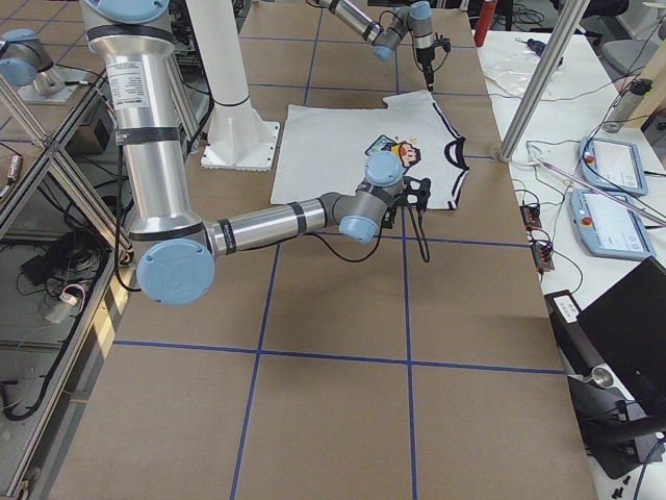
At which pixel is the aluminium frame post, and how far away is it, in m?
(542, 77), 1.158 m
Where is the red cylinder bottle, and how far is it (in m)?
(486, 17), 1.998 m
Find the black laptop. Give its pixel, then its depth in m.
(613, 349), 0.933 m
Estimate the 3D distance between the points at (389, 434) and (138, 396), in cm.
62.3
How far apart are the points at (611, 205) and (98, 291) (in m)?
2.295
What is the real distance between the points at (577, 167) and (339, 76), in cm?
108.4
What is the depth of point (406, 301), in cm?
110.8
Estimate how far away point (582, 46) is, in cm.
212.2
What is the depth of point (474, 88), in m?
1.713
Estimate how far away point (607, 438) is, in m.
0.931
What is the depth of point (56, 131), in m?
1.584
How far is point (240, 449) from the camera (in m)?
0.891
